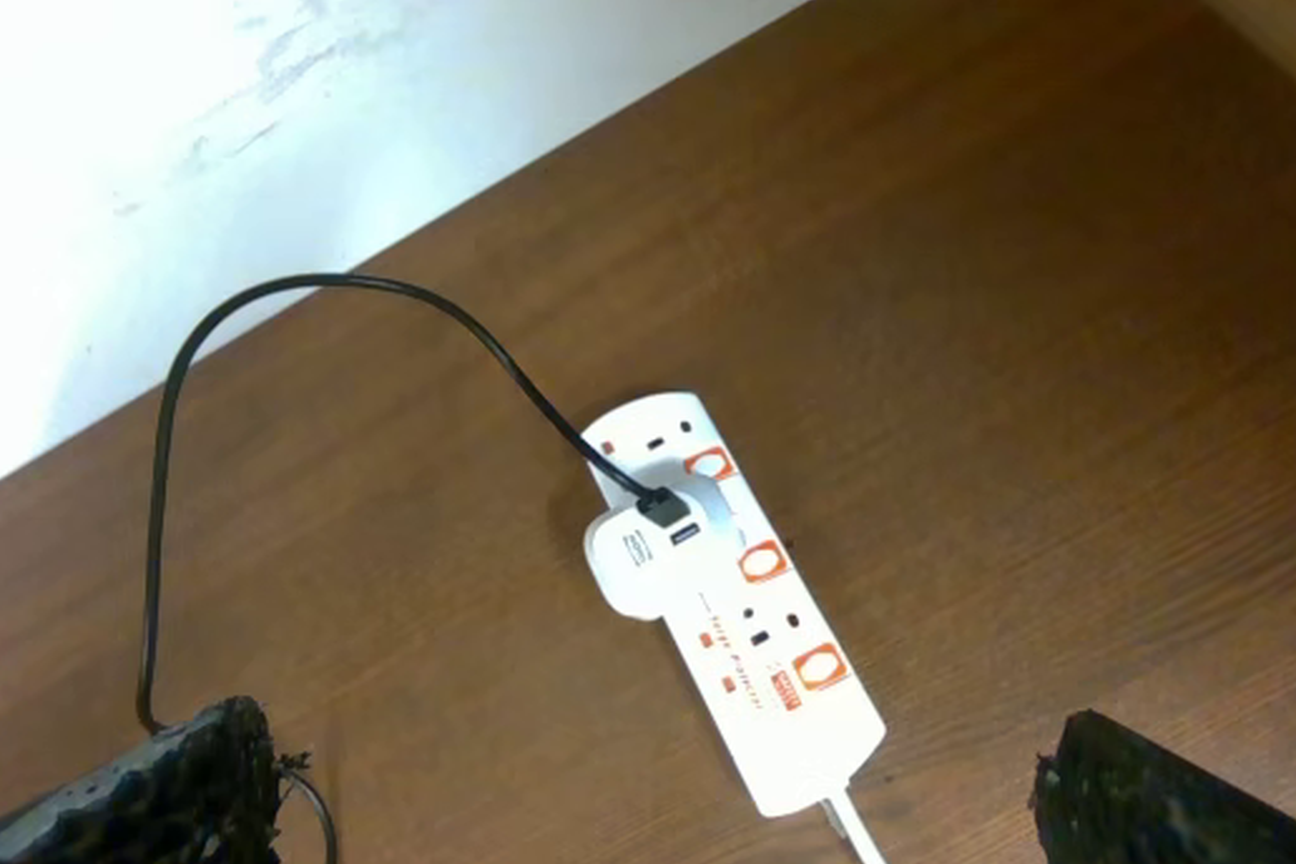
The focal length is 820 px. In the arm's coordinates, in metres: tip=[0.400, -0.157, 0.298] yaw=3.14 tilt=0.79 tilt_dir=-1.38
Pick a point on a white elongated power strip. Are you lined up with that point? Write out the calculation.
White elongated power strip: at (802, 727)
Going straight down, the gripper lands at: (796, 741)
Gap right in the image ~ 0.003 m
Gap up in the image ~ 0.006 m
Image right, in the arm's axes = (cos(yaw), sin(yaw)) = (cos(3.14), sin(3.14)) = (-1.000, 0.002)
Image up, in the arm's axes = (-sin(yaw), cos(yaw)) = (-0.002, -1.000)
Move = gap right * image right + gap up * image up = 0.003 * (-1.000, 0.002) + 0.006 * (-0.002, -1.000) = (-0.003, -0.006) m
Target = tip + move = (0.400, -0.157) + (-0.003, -0.006) = (0.397, -0.163) m
Length of the move = sqrt((-0.003)**2 + (-0.006)**2) = 0.007 m
Lined up (within 0.02 m)? 0.007 < 0.02, so yes
